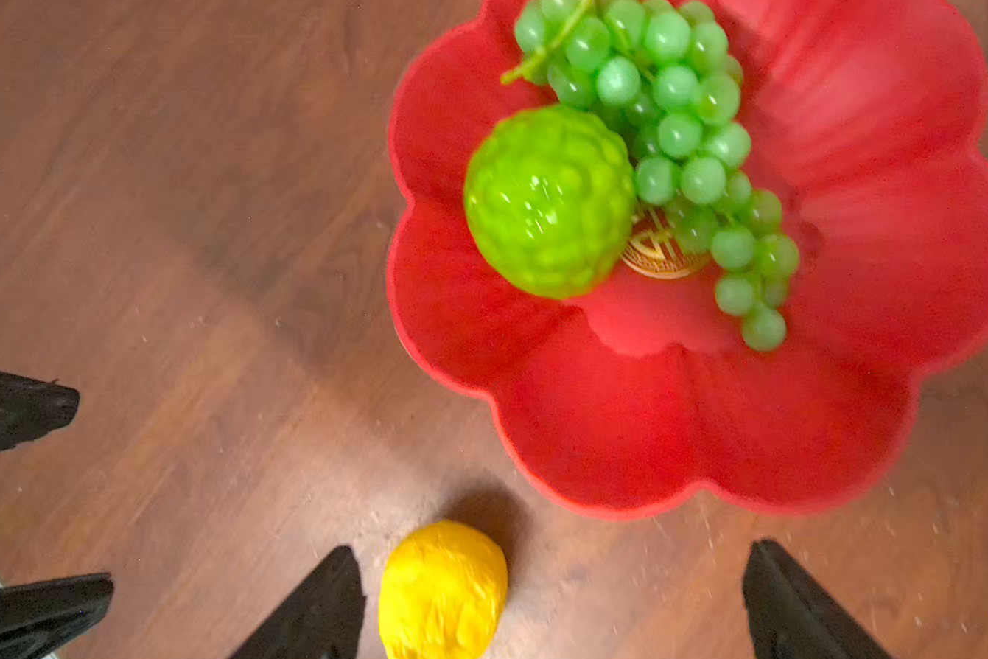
- Suppose a hand presses on the camera-view left side of the gold emblem and shoves it sideways; will the gold emblem go away from the gripper or toward the gripper?
- Away from the gripper.
- Someone sees this photo directly on a screen. Which half, left or right, should they look at to find the gold emblem?
- Right.
